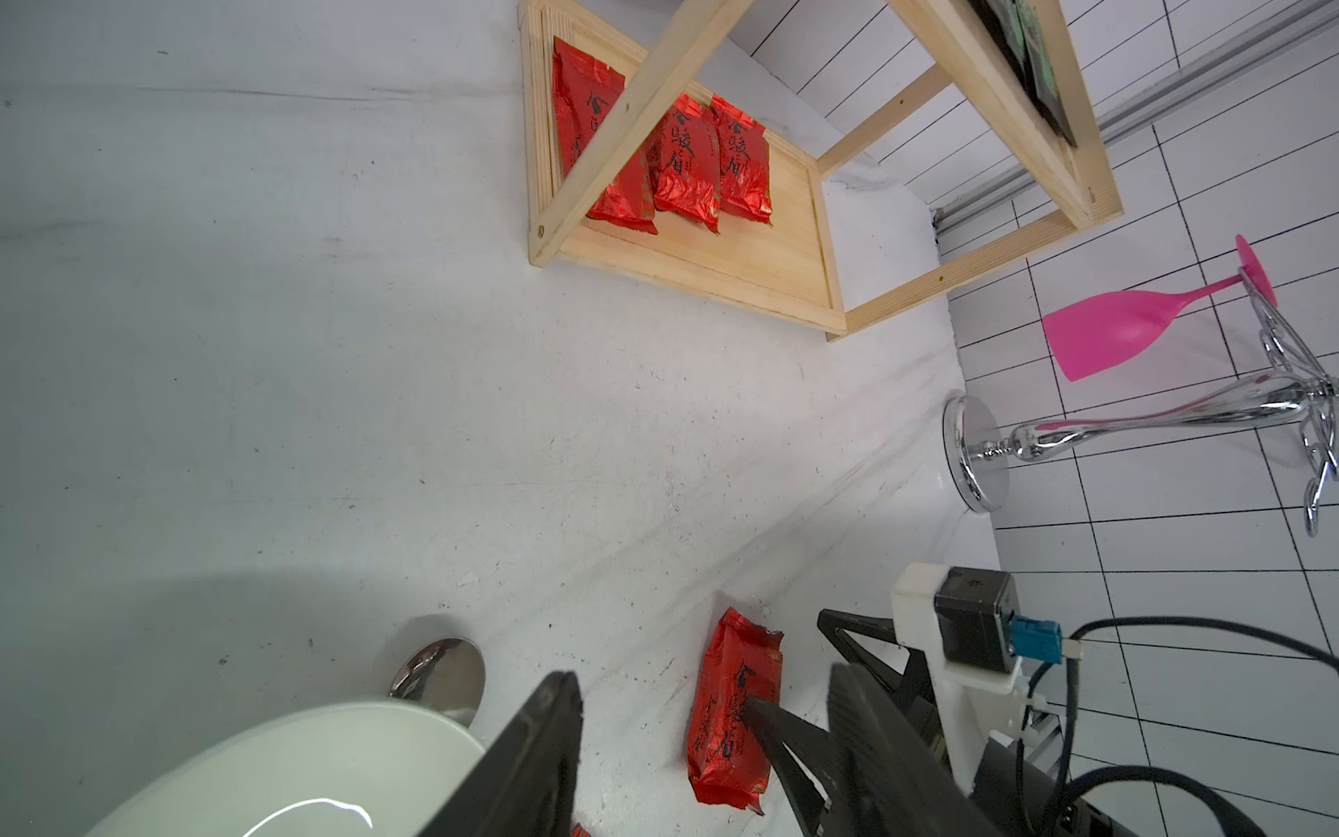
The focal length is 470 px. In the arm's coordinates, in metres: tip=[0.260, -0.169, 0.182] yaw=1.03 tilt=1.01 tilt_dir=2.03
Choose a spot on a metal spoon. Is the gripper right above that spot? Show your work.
Metal spoon: pixel (439, 678)
Going straight down, the gripper lands at: (464, 635)
Error right in the picture ≈ -0.008 m
Error up in the picture ≈ -0.014 m
Picture right, in the arm's axes = (cos(yaw), sin(yaw)) = (cos(1.03), sin(1.03)) = (0.515, 0.857)
Picture up, in the arm's axes = (-sin(yaw), cos(yaw)) = (-0.857, 0.515)
Move = error right × picture right + error up × picture up = -0.008 × (0.515, 0.857) + (-0.014) × (-0.857, 0.515) = (0.008, -0.014) m
Target = tip + move = (0.260, -0.169) + (0.008, -0.014) = (0.268, -0.183) m
Length of the move = √(0.008² + (-0.014)²) = 0.016 m
Lined up (within 0.02 m)? 0.016 < 0.02, so yes
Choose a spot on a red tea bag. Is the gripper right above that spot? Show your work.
Red tea bag: pixel (746, 152)
Going straight down, the gripper lands at: (464, 635)
Error right in the picture ≈ 0.153 m
Error up in the picture ≈ 0.323 m
Picture right, in the arm's axes = (cos(yaw), sin(yaw)) = (cos(1.03), sin(1.03)) = (0.515, 0.857)
Picture up, in the arm's axes = (-sin(yaw), cos(yaw)) = (-0.857, 0.515)
Move = error right × picture right + error up × picture up = 0.153 × (0.515, 0.857) + 0.323 × (-0.857, 0.515) = (-0.198, 0.297) m
Target = tip + move = (0.260, -0.169) + (-0.198, 0.297) = (0.062, 0.128) m
Length of the move = √((-0.198)² + 0.297²) = 0.357 m
Lined up (within 0.02 m)? 0.357 ≥ 0.02, so no
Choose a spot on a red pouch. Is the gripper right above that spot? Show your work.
Red pouch: pixel (741, 664)
Going straight down, the gripper lands at: (464, 635)
Error right in the picture ≈ 0.161 m
Error up in the picture ≈ -0.023 m
Picture right, in the arm's axes = (cos(yaw), sin(yaw)) = (cos(1.03), sin(1.03)) = (0.515, 0.857)
Picture up, in the arm's axes = (-sin(yaw), cos(yaw)) = (-0.857, 0.515)
Move = error right × picture right + error up × picture up = 0.161 × (0.515, 0.857) + (-0.023) × (-0.857, 0.515) = (0.103, 0.126) m
Target = tip + move = (0.260, -0.169) + (0.103, 0.126) = (0.363, -0.043) m
Length of the move = √(0.103² + 0.126²) = 0.163 m
Lined up (within 0.02 m)? 0.163 ≥ 0.02, so no
